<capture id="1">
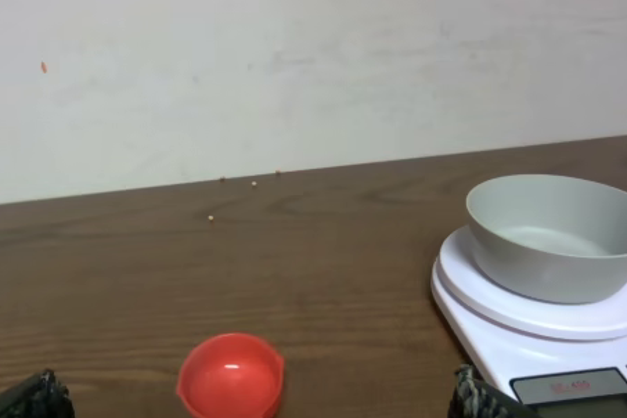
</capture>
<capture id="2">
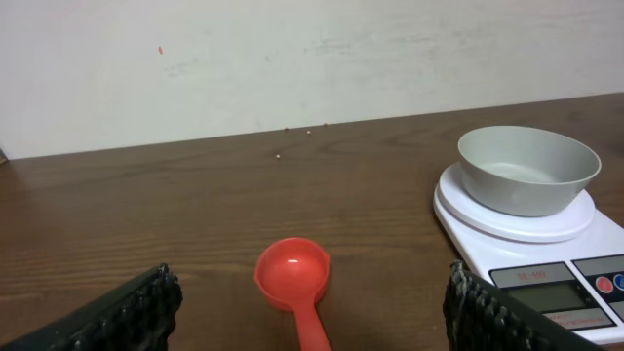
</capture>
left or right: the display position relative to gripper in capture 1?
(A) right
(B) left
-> (A) right
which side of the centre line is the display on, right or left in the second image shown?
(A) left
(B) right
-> (B) right
